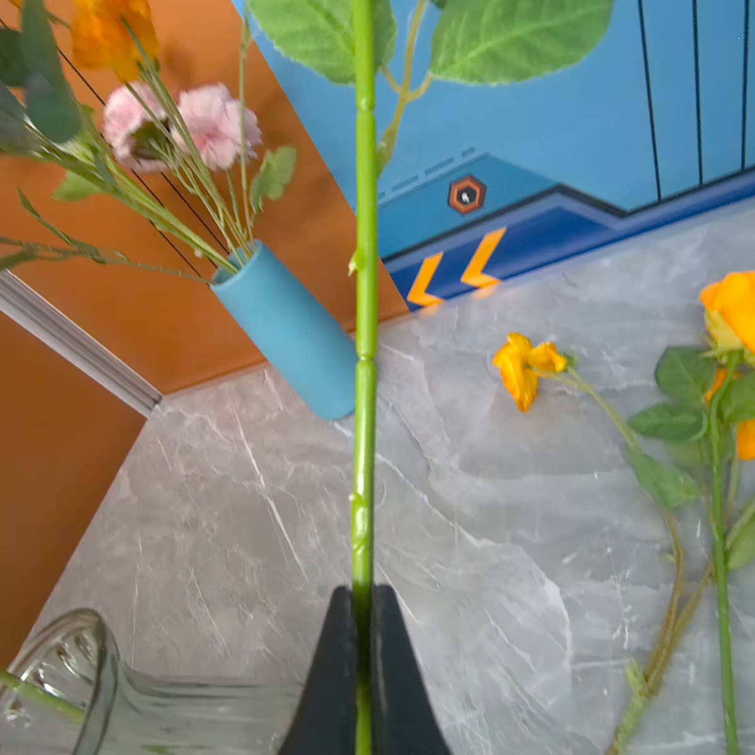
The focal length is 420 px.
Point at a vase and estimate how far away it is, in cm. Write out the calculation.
Position in the image: (287, 323)
Edge pixels: (265, 357), (323, 306)
Size in the image = sqrt((323 - 265)^2 + (357 - 306)^2) = 77 px
Physical size: about 8.4 cm
Distance from the camera = focal length * physical size / size in the image = 420 * 8.4 / 77 = 45.8 cm
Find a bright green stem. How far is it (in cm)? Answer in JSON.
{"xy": [732, 363], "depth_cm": 31.8}
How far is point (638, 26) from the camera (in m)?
0.373
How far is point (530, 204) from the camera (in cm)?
49.8
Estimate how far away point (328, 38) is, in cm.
9.5
